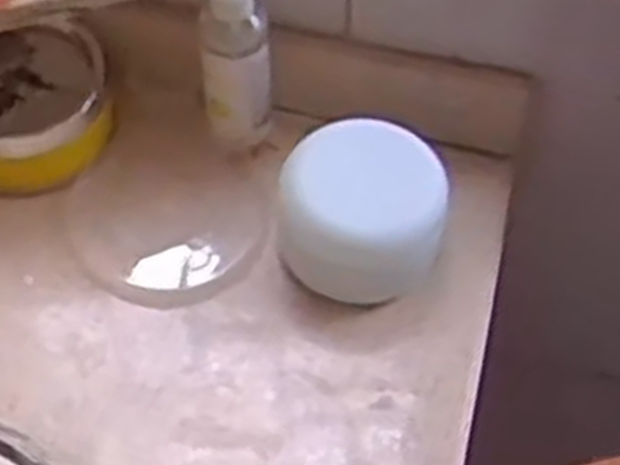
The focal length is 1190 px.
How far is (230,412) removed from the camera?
62.1 centimetres

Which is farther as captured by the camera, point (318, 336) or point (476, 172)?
point (476, 172)

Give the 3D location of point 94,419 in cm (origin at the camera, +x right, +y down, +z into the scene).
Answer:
(-11.1, 9.6, 61.9)

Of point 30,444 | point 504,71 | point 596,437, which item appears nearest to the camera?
point 30,444

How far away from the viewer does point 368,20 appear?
2.178 ft

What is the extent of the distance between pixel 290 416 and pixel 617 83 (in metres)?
0.26

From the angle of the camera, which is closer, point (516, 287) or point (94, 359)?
point (94, 359)

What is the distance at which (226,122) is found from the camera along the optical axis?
69.8cm

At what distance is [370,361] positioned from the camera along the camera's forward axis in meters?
0.64

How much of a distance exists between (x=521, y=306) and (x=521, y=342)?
0.150 ft

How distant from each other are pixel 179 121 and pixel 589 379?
411mm

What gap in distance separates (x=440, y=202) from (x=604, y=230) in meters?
0.20

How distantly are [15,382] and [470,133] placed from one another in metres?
0.29

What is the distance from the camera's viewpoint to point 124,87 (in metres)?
0.70

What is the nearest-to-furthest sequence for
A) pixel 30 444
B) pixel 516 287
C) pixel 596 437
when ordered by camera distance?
pixel 30 444 → pixel 516 287 → pixel 596 437

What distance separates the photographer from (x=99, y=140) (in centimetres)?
69.0

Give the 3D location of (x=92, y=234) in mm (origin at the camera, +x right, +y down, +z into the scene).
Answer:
(-123, 1, 680)

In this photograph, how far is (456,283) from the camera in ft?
2.16

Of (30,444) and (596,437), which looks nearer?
(30,444)

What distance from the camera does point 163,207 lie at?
69.0 centimetres

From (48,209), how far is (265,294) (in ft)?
0.44

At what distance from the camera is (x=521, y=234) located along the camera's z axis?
0.80 m

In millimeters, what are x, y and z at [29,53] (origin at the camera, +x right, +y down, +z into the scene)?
(-161, -103, 691)
